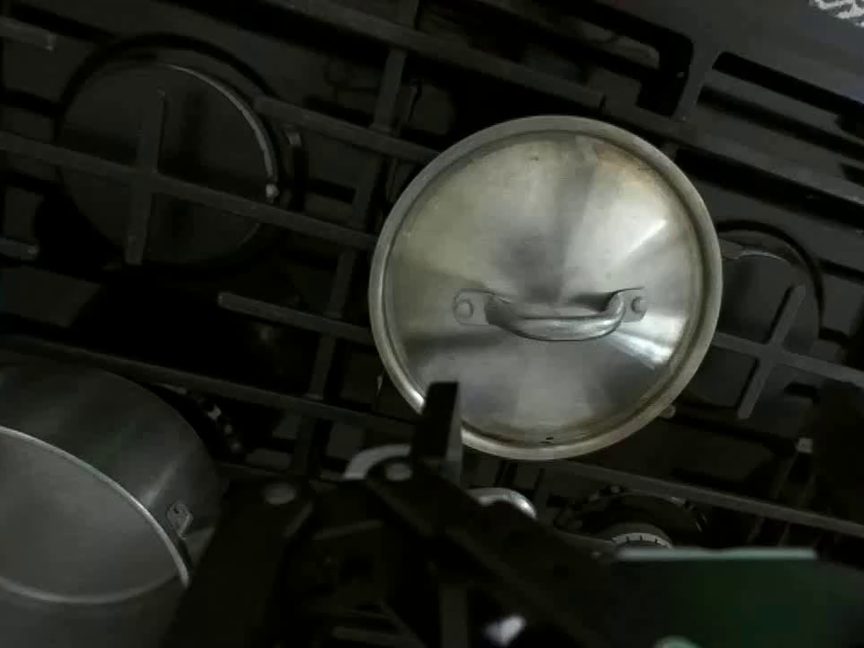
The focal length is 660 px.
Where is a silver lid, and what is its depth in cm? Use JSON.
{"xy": [546, 256], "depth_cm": 35.1}
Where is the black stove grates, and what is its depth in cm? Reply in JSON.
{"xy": [257, 209], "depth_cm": 33.2}
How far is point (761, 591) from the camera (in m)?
0.089
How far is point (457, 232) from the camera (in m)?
0.343
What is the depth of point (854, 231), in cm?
40.8
